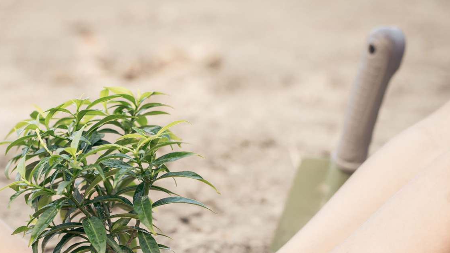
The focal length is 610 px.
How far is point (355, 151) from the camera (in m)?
0.613
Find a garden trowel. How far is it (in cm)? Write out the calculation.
Pixel: (352, 135)
Opposite edges: (277, 249), (400, 31)
Size in pixels = √((400 - 277)² + (249 - 31)²) = 250 px
Actual size ≈ 25.0 cm
Depth = focal length · actual size / size in pixels = 610 · 25.0 / 250 = 61.0 cm
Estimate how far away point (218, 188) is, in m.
0.772
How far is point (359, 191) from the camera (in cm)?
47.9
